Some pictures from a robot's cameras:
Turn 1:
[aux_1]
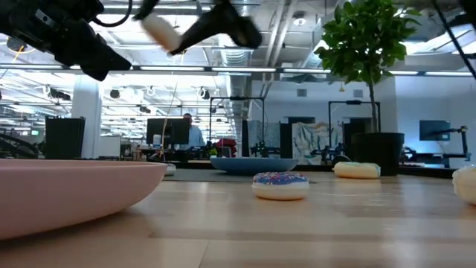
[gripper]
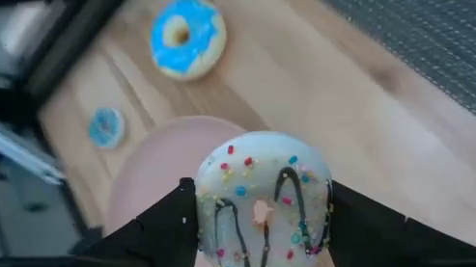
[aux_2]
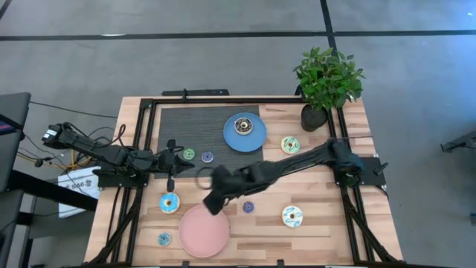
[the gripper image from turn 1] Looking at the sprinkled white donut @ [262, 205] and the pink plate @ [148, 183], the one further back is the pink plate.
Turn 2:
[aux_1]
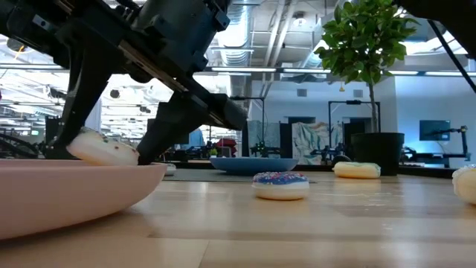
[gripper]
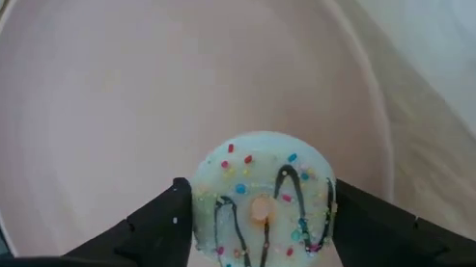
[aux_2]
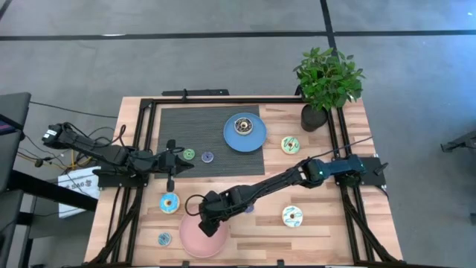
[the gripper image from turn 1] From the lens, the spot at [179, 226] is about 7.5 centimeters away.
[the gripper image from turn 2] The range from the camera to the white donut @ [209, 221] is 9.6 centimeters.
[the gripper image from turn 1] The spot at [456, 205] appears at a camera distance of 21.0 centimeters.
